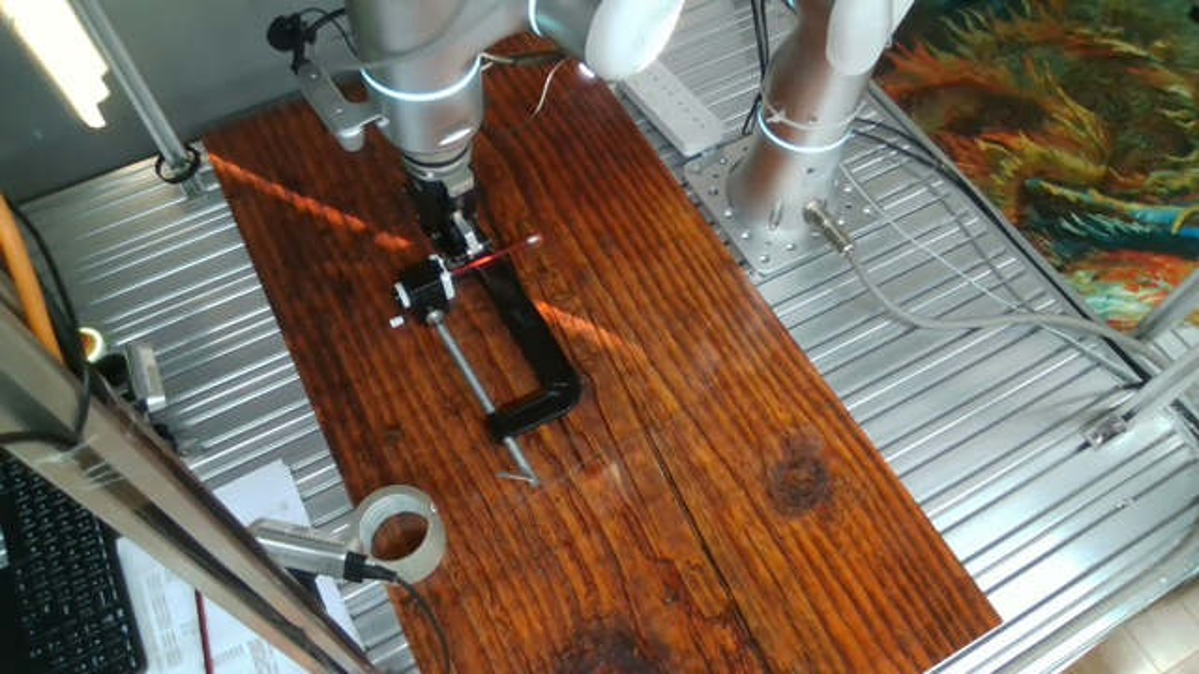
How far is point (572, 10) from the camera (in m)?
0.652
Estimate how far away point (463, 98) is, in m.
0.730
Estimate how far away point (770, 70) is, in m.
1.066
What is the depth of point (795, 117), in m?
1.066
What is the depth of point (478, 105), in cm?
76.3
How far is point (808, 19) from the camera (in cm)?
95.5
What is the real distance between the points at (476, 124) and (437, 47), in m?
0.118
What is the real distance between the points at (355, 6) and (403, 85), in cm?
7.2
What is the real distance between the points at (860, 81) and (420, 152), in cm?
55.6
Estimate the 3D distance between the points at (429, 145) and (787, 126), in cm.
51.5
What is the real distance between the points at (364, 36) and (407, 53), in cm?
3.5
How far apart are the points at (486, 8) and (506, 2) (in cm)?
1.7
